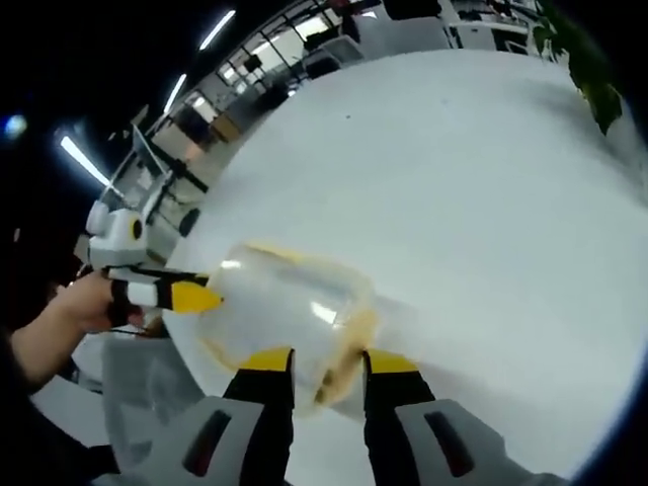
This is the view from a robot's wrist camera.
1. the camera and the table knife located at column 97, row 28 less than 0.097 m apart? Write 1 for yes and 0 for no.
No table knife visible
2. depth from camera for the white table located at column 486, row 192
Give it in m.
0.180 m
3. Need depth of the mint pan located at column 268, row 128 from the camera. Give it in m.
No mint pan in this image
